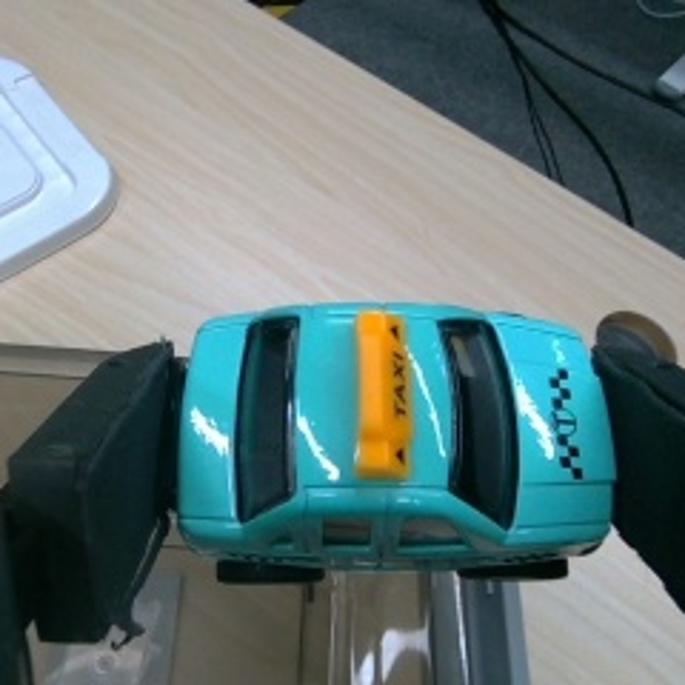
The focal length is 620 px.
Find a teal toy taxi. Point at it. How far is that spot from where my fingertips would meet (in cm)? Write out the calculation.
Where the fingertips would meet: pixel (375, 390), depth: about 11.2 cm
Teal toy taxi: pixel (395, 420), depth: about 7.6 cm
Forward = object depth - fingertip depth = 7.6 - 11.2 = -3.6 cm
Right of the fingertips: about 0.0 cm
Down from the fingertips: about 0.1 cm
Distance = sqrt(forward^2 + right^2 + down^2) = sqrt((-3.6)^2 + 0.0^2 + 0.1^2) = 3.6 cm
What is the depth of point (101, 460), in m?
0.07
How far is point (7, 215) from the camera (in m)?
0.36
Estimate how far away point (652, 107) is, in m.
1.49
